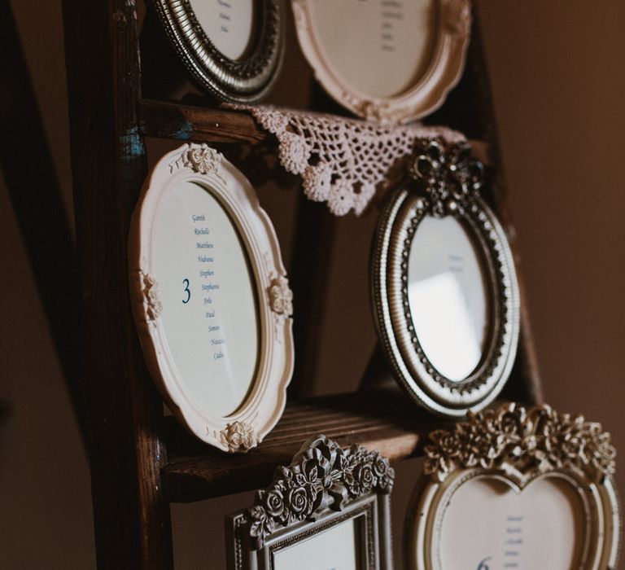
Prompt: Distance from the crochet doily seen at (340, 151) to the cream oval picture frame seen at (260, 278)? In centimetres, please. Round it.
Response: 11 cm

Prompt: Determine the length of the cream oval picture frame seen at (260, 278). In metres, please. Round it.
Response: 0.21 m

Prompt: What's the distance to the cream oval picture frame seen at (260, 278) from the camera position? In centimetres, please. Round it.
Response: 79 cm

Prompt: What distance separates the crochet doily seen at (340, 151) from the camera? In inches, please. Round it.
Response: 32 in

